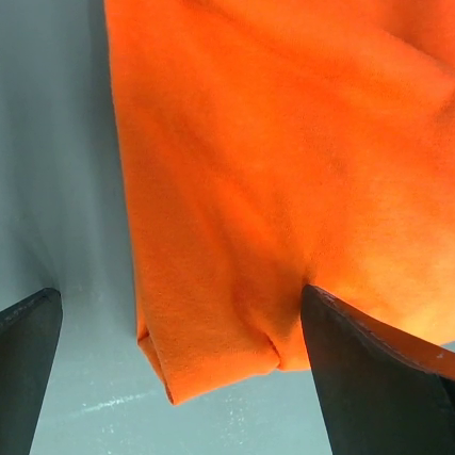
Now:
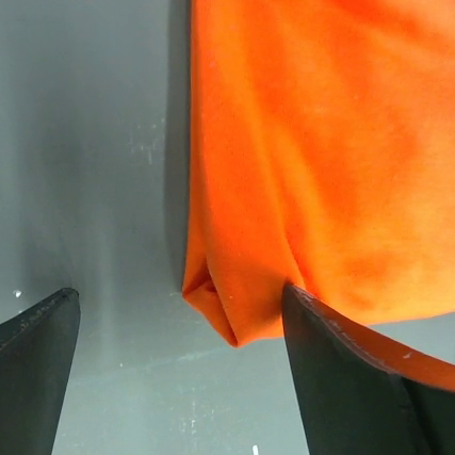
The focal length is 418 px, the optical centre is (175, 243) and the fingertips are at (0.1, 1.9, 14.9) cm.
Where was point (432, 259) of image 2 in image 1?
[393, 306]
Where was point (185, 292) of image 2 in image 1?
[139, 339]
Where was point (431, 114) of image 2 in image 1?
[383, 165]
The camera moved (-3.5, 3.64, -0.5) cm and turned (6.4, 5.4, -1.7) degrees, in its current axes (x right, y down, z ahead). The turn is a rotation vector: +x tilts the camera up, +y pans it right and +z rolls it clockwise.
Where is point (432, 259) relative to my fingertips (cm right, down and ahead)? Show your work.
In image 1: (393, 306)
Lens distortion: small
With the camera's turn undone = (393, 306) rotated by (-6.4, -5.4, 1.7) degrees = (347, 357)
Disparity in y = 357 - 259 = 98 px
Pixels from centre = 357 - 243 = 114 px
Depth = (focal length · move down - pixels from centre · move ahead) / disparity = (418 · 3.64 - 114 · (-0.5)) / 98 = (1521.52 - (-57)) / 98 = 1578.52 / 98 = 16.1 cm
Right of the camera = (x - centre x) · depth / focal length = (432 - 175) · 16.1 / 418 = 9.9 cm
Down from the camera = (y - centre y) · depth / focal length = (259 - 243) · 16.1 / 418 = 0.6 cm
From the fingertips = (right, down, depth) - fingertips = (9.9, 0.6, 16.1) - (0.1, 1.9, 14.9) = (9.8, -1.3, 1.2) cm
Between the fingers? no
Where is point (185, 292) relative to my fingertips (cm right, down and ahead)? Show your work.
In image 1: (139, 339)
Lens distortion: small
With the camera's turn undone = (139, 339) rotated by (-6.4, -5.4, 1.7) degrees = (93, 390)
Disparity in y = 390 - 292 = 98 px
Pixels from centre = 390 - 243 = 147 px
Depth = (focal length · move down - pixels from centre · move ahead) / disparity = (418 · 3.64 - 147 · (-0.5)) / 98 = (1521.52 - (-73.5)) / 98 = 1595.02 / 98 = 16.3 cm
Right of the camera = (x - centre x) · depth / focal length = (185 - 175) · 16.3 / 418 = 0.4 cm
Down from the camera = (y - centre y) · depth / focal length = (292 - 243) · 16.3 / 418 = 1.9 cm
From the fingertips = (right, down, depth) - fingertips = (0.4, 1.9, 16.3) - (0.1, 1.9, 14.9) = (0.3, 0.0, 1.4) cm
Between the fingers? maybe
